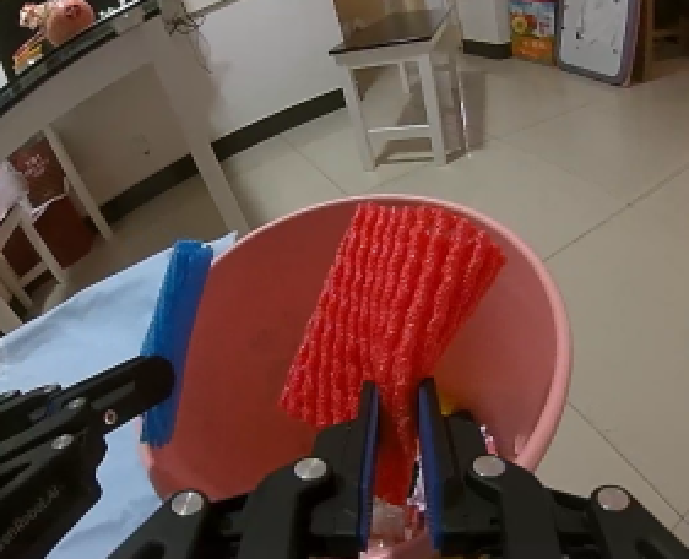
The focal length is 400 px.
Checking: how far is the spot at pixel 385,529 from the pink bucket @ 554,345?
The straight-line distance between the spot at pixel 385,529 and the pink bucket @ 554,345 is 214 mm.
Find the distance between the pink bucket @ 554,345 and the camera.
From the lens, the pink bucket @ 554,345 is about 149 mm away.
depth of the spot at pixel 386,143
The depth of the spot at pixel 386,143 is 1520 mm.
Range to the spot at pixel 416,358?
From the look of it, the spot at pixel 416,358 is 113 mm from the camera.
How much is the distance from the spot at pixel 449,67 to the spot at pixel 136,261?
Measured in 3D, the distance from the spot at pixel 449,67 to the spot at pixel 136,261 is 1907 mm.
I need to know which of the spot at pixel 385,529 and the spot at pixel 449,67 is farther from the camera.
Seen from the camera, of the spot at pixel 385,529 and the spot at pixel 449,67 the further one is the spot at pixel 449,67.
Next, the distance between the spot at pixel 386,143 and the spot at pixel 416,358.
Going straight from the spot at pixel 386,143 to the spot at pixel 416,358 covers 1520 mm.
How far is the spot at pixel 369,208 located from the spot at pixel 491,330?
The Euclidean distance from the spot at pixel 369,208 to the spot at pixel 491,330 measures 146 mm.
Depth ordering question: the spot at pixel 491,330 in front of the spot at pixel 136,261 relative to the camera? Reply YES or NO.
YES
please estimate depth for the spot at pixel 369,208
The distance from the camera to the spot at pixel 369,208 comes out to 146 mm.
